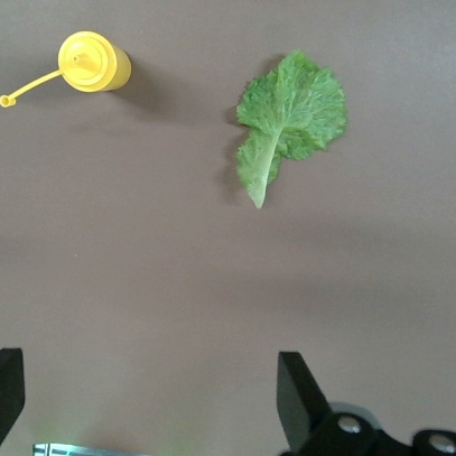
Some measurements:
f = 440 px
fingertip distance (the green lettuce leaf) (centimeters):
38.3
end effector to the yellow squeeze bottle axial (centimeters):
19.8
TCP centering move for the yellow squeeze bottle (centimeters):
5.9 to the left, 14.9 up
